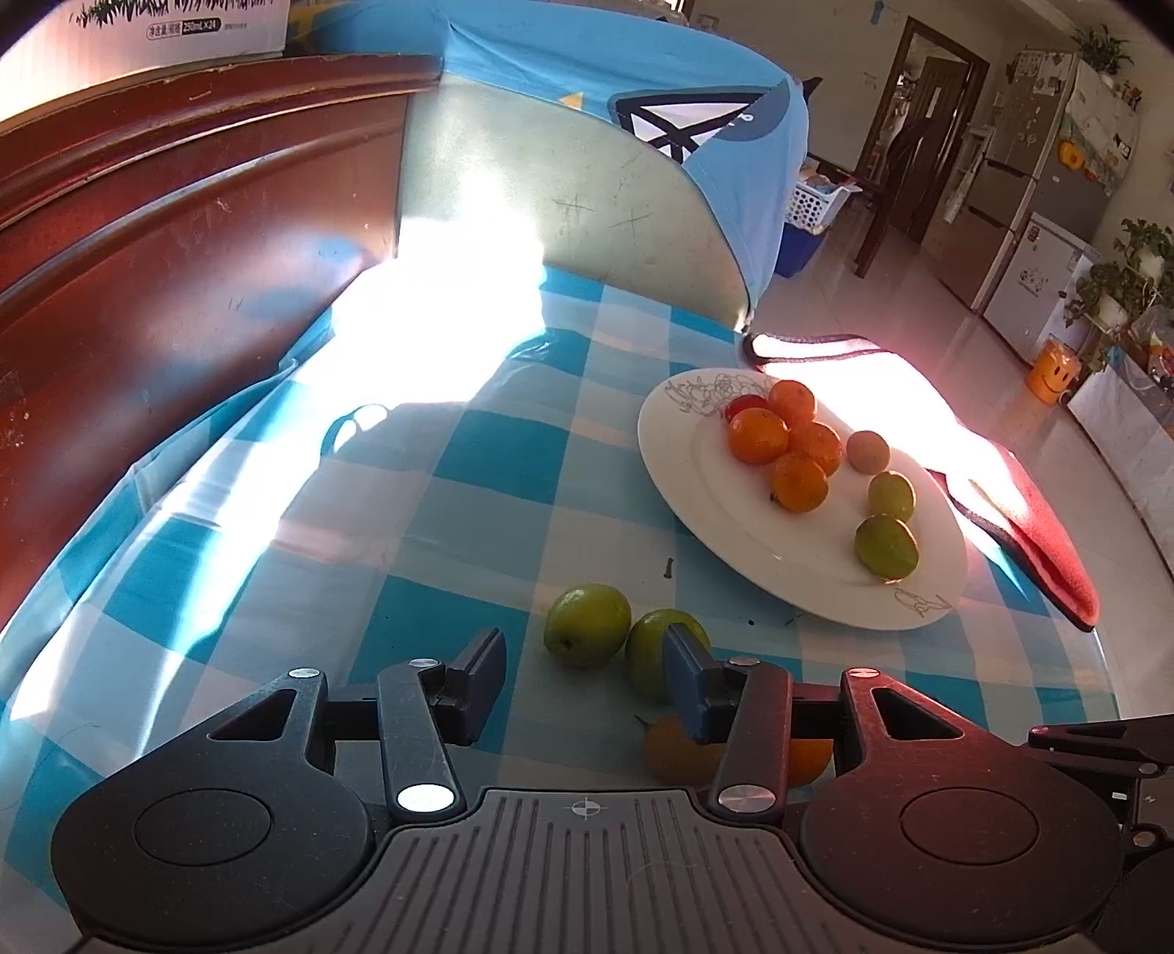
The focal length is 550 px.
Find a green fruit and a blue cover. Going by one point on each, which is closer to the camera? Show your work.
Green fruit: at (588, 621), depth ≈ 17.5 cm
Blue cover: at (544, 51), depth ≈ 29.9 cm
Comparison: 17.5 < 29.9
Closer to the camera: green fruit
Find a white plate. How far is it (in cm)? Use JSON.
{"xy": [800, 558], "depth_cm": 24.1}
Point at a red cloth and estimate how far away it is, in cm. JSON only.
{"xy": [862, 382], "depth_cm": 37.5}
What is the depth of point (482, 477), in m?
0.243
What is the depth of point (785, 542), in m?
0.249
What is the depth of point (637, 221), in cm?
39.0
